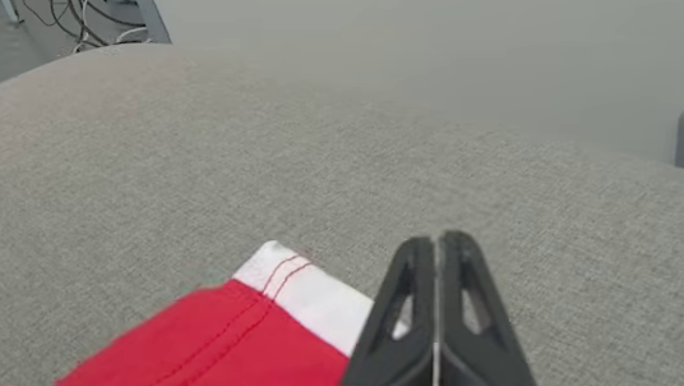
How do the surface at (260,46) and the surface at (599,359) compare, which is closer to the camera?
The surface at (599,359).
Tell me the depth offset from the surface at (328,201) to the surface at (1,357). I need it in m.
About -0.041 meters.
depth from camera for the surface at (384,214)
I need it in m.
About 0.281 meters.
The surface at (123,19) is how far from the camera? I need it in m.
About 1.640 meters.
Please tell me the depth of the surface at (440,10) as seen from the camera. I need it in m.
About 0.675 meters.
